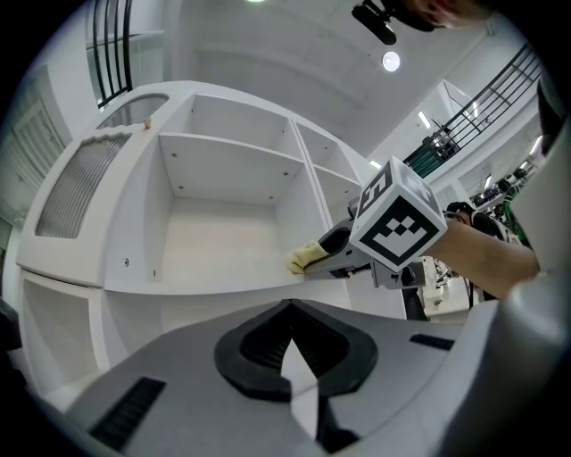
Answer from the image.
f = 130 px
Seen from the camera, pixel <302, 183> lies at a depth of 15 inches.
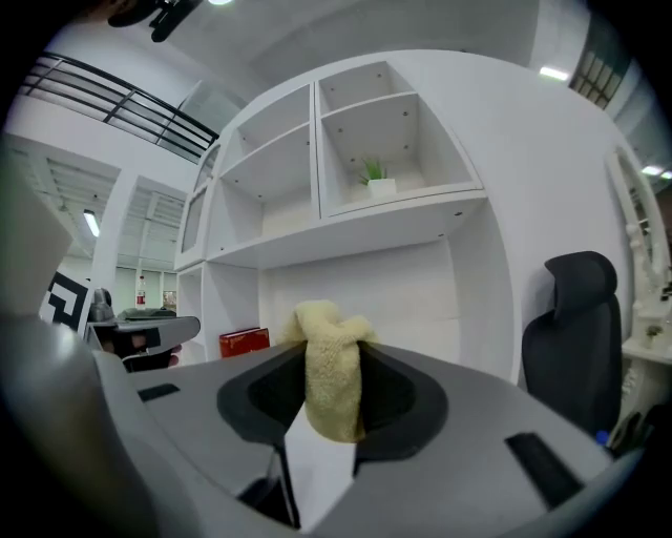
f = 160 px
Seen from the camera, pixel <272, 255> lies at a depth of 18 inches.
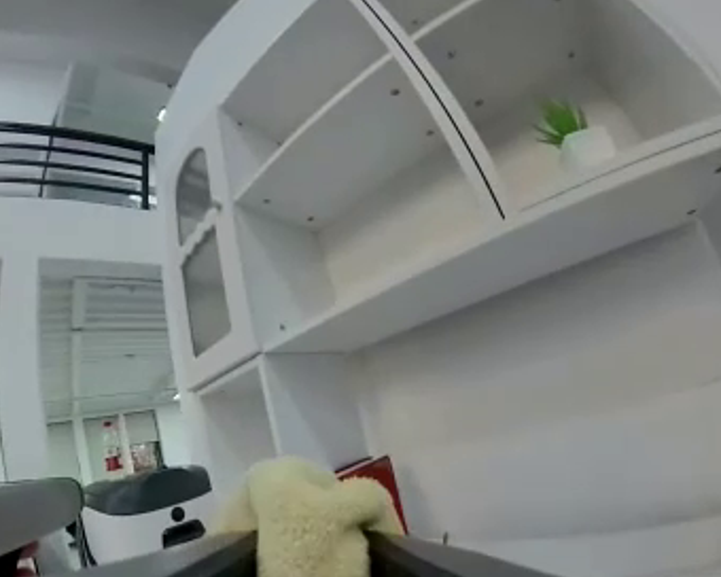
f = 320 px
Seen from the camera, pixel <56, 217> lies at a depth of 61 inches.
